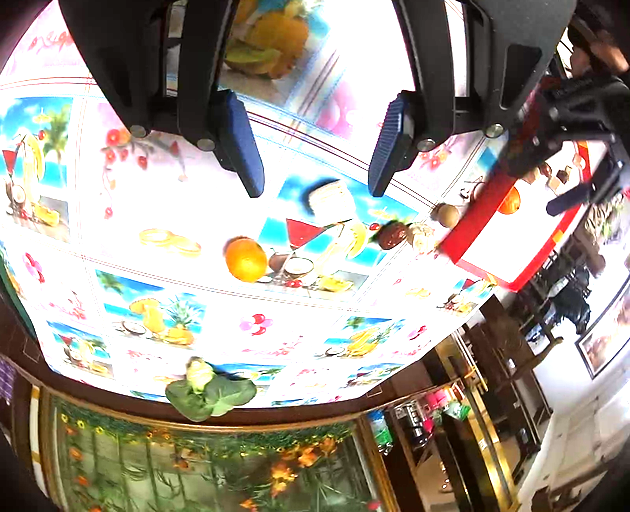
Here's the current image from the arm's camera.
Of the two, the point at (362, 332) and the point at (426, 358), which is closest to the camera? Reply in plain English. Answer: Measured from the camera, the closer of the point at (362, 332) and the point at (426, 358) is the point at (362, 332).
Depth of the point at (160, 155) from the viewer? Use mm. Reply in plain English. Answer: Measured from the camera, the point at (160, 155) is 119 mm away.
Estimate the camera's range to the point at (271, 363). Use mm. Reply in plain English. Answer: In camera coordinates, the point at (271, 363) has a depth of 338 mm.
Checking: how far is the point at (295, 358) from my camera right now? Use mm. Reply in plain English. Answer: The point at (295, 358) is at a depth of 341 mm.
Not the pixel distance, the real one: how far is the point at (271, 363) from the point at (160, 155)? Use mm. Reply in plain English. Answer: Measured point to point, the point at (271, 363) and the point at (160, 155) are 319 mm apart.
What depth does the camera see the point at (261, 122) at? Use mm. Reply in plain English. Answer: The depth of the point at (261, 122) is 125 mm.
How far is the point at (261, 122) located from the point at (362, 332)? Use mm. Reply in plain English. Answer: The actual distance between the point at (261, 122) and the point at (362, 332) is close to 295 mm.
